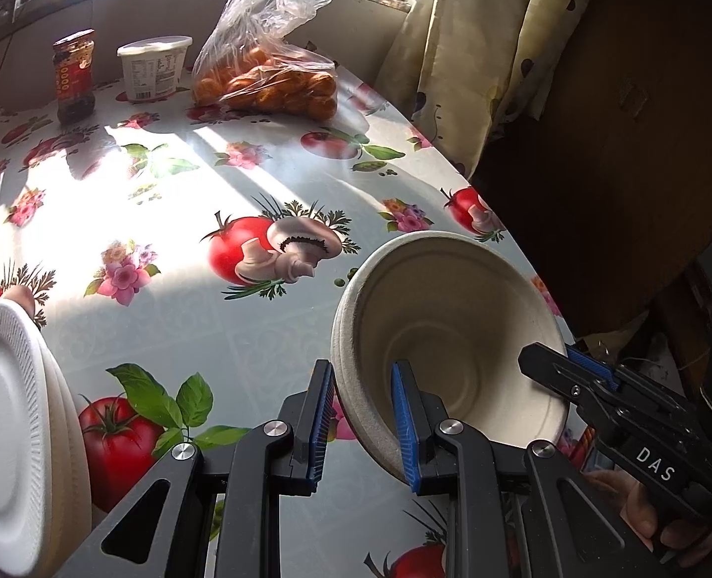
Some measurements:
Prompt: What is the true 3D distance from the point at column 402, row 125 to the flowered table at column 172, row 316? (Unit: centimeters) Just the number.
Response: 37.0

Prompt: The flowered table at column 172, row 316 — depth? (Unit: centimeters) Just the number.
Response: 16.2

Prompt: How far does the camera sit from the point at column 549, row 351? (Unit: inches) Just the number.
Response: 5.2

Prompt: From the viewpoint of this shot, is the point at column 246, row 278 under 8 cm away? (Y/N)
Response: N

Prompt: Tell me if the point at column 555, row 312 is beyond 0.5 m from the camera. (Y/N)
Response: N

